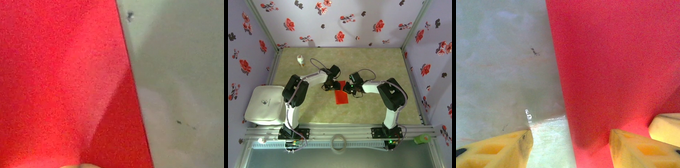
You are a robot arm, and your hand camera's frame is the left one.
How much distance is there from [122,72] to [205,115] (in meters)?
0.022

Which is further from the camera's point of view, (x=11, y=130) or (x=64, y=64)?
(x=11, y=130)

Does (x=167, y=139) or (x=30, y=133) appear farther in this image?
(x=30, y=133)

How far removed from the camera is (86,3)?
74 millimetres

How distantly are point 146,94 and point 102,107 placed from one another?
0.015 meters

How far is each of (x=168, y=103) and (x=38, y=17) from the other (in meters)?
0.046

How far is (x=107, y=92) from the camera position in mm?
79

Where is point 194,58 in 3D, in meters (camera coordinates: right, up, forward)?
(0.018, 0.006, 0.064)

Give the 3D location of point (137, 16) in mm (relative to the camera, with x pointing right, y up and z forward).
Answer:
(6, 16, 68)

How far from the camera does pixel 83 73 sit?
82 mm

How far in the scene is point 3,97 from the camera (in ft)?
0.332

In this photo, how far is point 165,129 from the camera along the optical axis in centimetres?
7.4

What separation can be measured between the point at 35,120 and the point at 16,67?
0.064 ft

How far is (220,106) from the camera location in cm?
6.5

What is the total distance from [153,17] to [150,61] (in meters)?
0.011

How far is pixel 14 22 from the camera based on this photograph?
0.089 metres

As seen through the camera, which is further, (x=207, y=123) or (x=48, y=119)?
(x=48, y=119)

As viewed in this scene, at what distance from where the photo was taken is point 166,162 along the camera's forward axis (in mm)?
77

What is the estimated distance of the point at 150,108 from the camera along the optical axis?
7.4cm

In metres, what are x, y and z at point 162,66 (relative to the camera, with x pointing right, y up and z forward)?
(0.012, 0.004, 0.069)
